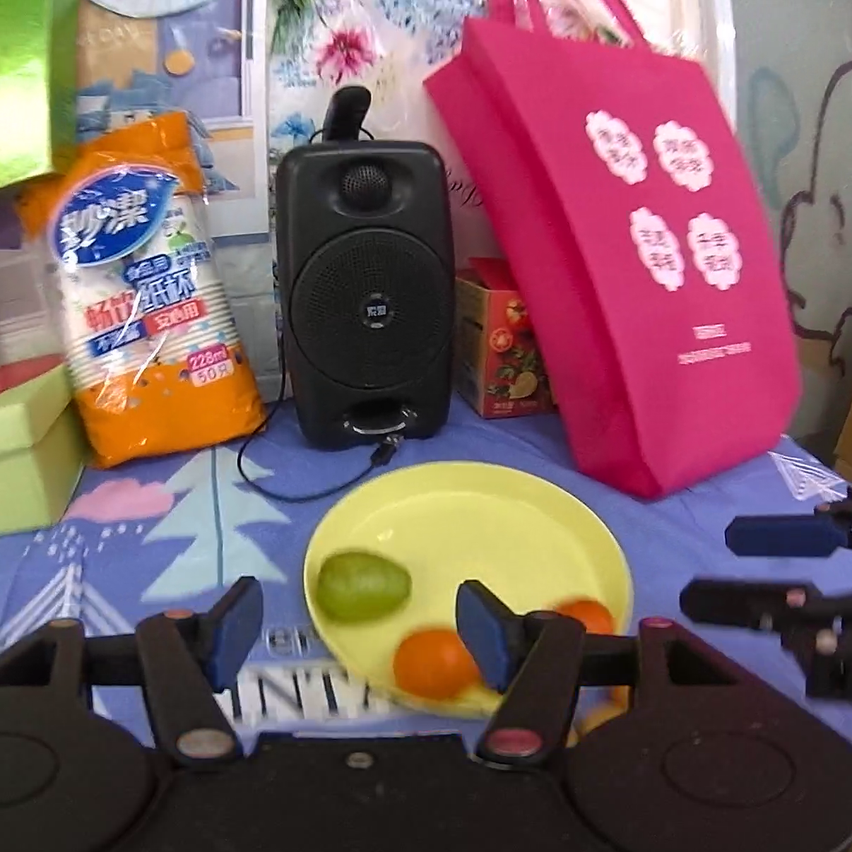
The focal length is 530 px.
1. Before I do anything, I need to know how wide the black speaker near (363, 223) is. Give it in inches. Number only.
5
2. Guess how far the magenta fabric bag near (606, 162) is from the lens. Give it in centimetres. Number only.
36
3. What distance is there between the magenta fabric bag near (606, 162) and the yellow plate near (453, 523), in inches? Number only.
13
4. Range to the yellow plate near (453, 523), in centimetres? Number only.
36
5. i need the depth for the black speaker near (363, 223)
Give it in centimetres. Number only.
36
